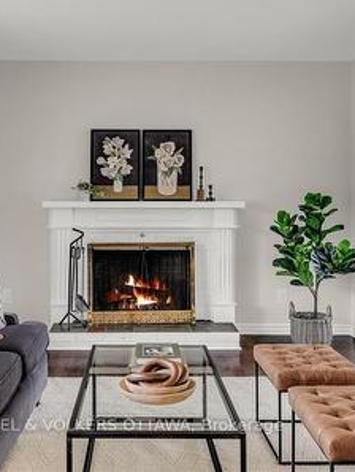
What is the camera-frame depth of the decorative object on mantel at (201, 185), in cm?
504.1
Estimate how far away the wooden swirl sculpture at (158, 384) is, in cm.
233.0
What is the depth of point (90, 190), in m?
5.023
